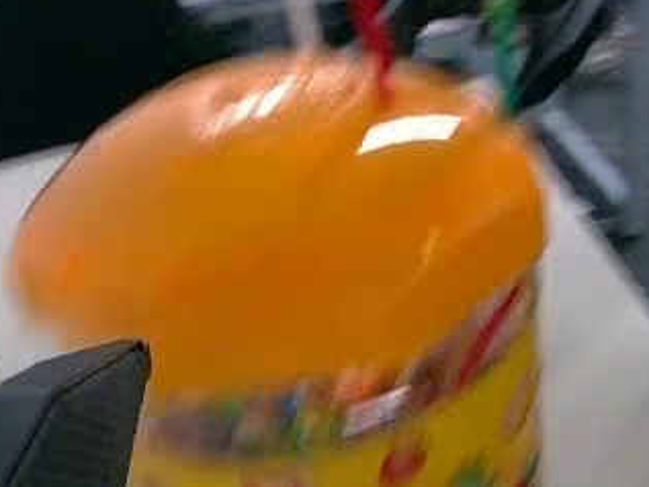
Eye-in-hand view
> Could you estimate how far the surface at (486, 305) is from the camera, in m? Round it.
0.18 meters.
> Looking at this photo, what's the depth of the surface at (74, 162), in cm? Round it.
22 centimeters.
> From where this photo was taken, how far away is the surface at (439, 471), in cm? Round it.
19 centimeters.
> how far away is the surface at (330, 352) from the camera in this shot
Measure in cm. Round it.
17 centimeters.
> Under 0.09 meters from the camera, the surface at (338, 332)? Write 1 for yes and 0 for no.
0
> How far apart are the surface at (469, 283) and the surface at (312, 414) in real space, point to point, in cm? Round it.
4 centimeters.
